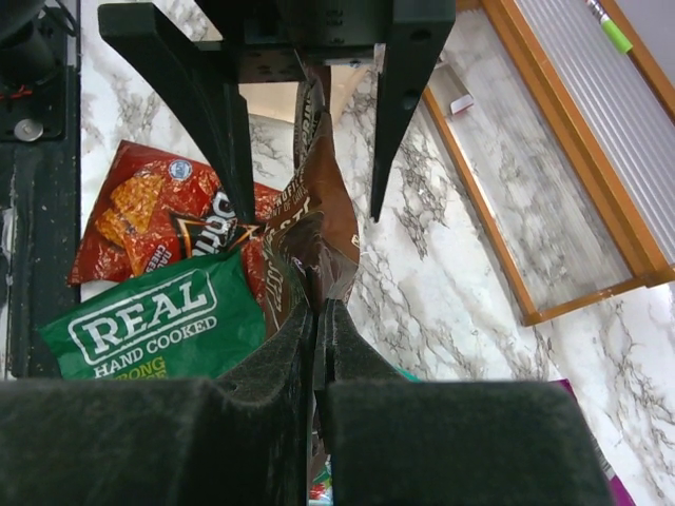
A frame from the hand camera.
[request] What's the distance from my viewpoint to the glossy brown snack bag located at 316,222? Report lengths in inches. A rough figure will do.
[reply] 6 inches
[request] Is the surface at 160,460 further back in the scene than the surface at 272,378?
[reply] No
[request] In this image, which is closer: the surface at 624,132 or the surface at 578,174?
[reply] The surface at 624,132
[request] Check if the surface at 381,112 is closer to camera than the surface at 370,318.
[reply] Yes
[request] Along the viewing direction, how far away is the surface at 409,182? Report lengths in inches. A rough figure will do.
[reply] 21 inches
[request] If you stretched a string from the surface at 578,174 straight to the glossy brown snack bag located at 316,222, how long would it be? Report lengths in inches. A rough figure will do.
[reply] 21 inches
